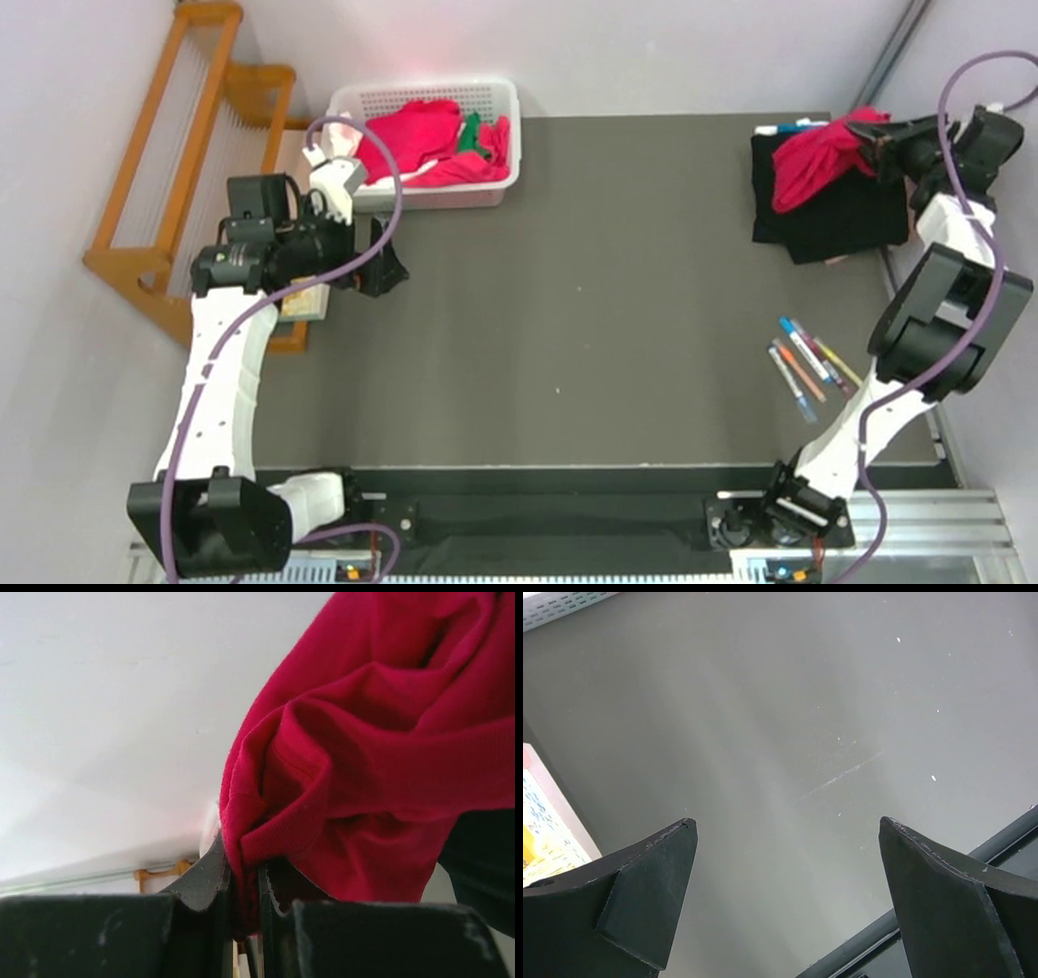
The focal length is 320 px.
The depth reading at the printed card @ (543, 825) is 27.2 cm.
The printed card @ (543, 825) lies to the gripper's left.
